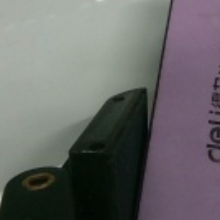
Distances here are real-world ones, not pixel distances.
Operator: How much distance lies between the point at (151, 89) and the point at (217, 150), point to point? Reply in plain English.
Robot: The point at (217, 150) lies at a distance from the point at (151, 89) of about 5.4 centimetres.
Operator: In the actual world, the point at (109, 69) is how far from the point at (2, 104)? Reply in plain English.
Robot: The point at (109, 69) and the point at (2, 104) are 3.7 centimetres apart.
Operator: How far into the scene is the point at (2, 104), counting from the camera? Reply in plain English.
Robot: The distance between the lens and the point at (2, 104) is 13.1 centimetres.
